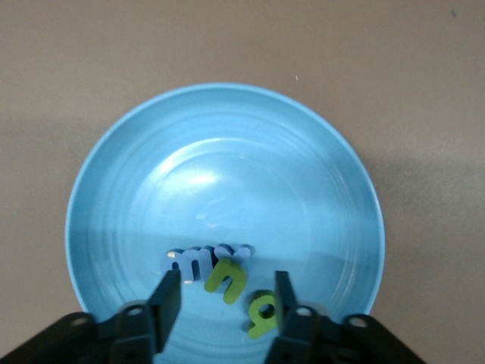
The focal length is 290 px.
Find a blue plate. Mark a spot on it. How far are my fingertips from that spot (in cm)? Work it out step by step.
Where the fingertips would meet: at (226, 296), depth ~ 16.4 cm
Blue plate: at (213, 164), depth ~ 19.8 cm
Ahead = object depth - fingertip depth = 19.8 - 16.4 = 3.4 cm
Right of the fingertips ~ -1.1 cm
Down from the fingertips ~ -7.6 cm
Distance = sqrt(ahead**2 + right**2 + down**2) = sqrt(3.4**2 + (-1.1)**2 + (-7.6)**2) = 8.4 cm
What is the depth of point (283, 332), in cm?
9.7
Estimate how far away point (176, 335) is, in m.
0.20
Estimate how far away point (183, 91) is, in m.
0.18
